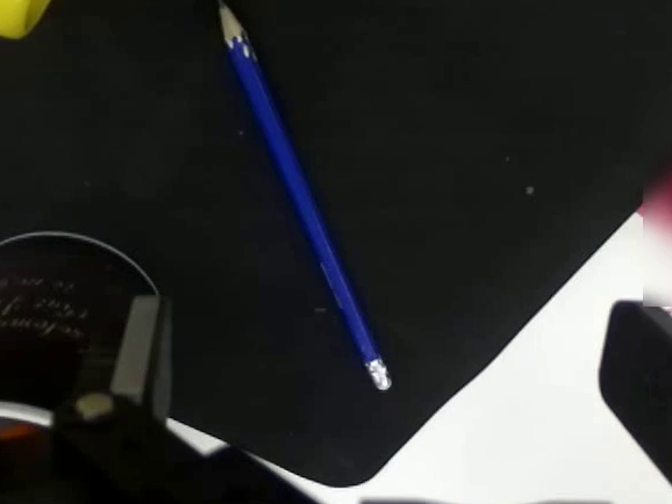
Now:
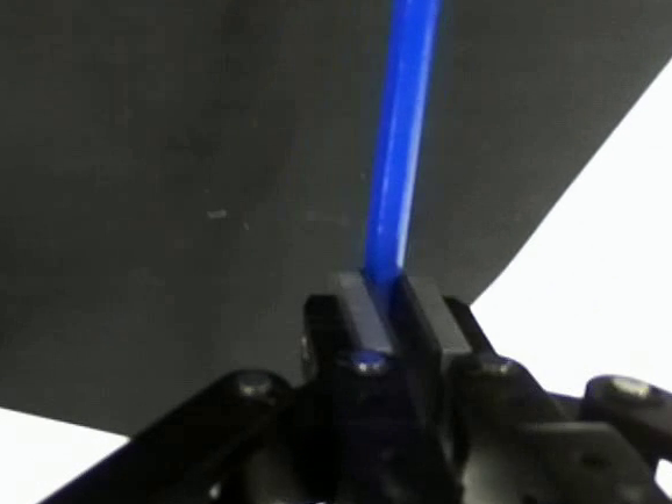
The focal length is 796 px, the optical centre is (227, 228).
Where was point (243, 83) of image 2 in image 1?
[345, 238]
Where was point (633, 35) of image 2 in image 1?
[564, 239]
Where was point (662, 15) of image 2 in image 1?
[581, 231]
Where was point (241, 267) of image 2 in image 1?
[323, 340]
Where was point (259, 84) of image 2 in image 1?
[354, 239]
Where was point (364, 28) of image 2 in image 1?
[416, 218]
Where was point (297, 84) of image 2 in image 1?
[374, 242]
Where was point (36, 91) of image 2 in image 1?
[231, 228]
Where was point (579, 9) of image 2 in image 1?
[535, 222]
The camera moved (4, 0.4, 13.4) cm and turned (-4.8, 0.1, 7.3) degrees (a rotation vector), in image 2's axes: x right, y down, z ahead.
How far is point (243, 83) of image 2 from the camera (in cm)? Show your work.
Match in image 1: (345, 238)
Lens distortion: small
Without the rotation = (345, 238) rotated by (4.8, -0.1, -7.3) degrees = (340, 156)
Disparity in x = 340 - 243 = 97 px
Pixels from centre = 340 - 227 = 113 px
Depth = (focal length * move right - pixels from centre * move ahead) / disparity = (796 * 4 - 113 * 13.4) / 97 = (3184 - 1514.2) / 97 = 1669.8 / 97 = 17.2 cm
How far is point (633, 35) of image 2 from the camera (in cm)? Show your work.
Match in image 1: (564, 239)
Lens distortion: small
Without the rotation = (564, 239) rotated by (4.8, -0.1, -7.3) degrees = (558, 129)
Disparity in y = 129 - 35 = 94 px
Pixels from centre = 129 - 228 = -99 px
Depth = (focal length * move down - pixels from centre * move ahead) / disparity = (796 * 0.4 - (-99) * 13.4) / 94 = (318.4 - (-1326.6)) / 94 = 1645 / 94 = 17.5 cm
